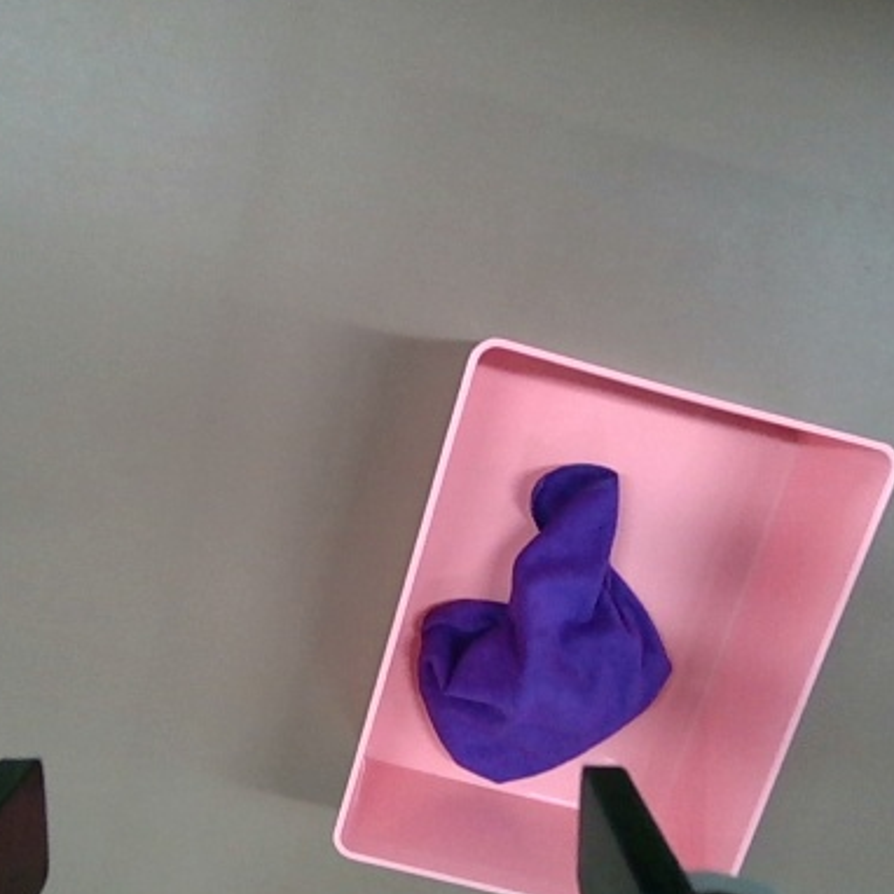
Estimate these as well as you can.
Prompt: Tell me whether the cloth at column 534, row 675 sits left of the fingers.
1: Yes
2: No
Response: 2

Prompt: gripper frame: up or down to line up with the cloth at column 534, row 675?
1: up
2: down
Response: 2

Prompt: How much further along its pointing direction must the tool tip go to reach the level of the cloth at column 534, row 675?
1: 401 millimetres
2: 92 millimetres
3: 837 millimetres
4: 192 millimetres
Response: 1

